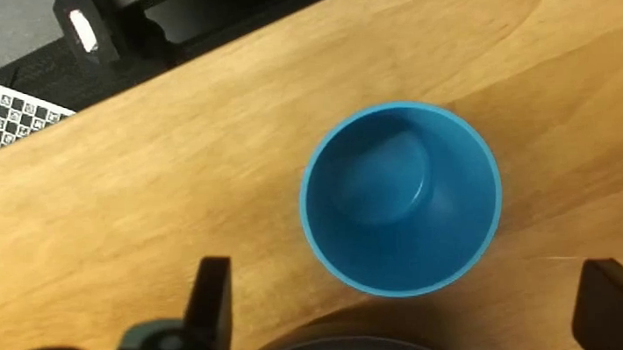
1. Distance of the spot at pixel [530, 242] from the lens?
About 34.0cm
2. Give me the range from the camera to the spot at pixel [560, 112].
About 33.0cm
3. Give an estimate of the distance between the spot at pixel [274, 180] and the spot at pixel [530, 242].
About 13.7cm
